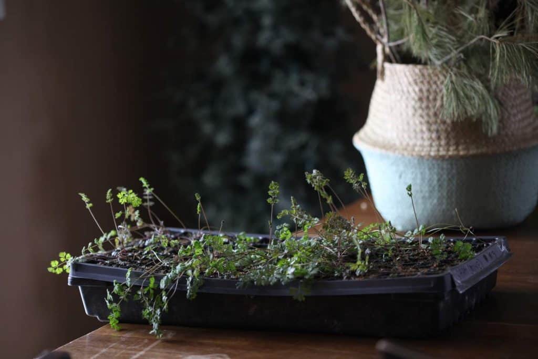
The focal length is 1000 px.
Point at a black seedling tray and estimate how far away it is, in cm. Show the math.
Position in the image: (320, 300)
Edge pixels: (84, 304), (494, 285)
Size in the image = sqrt((494 - 84)**2 + (304 - 285)**2) = 410 px
Physical size ~ 50.0 cm
Depth = focal length * physical size / size in the image = 1000 * 50.0 / 410 = 122.0 cm
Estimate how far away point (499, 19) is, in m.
1.607
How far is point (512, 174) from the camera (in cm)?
161.9
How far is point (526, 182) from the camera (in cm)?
164.5
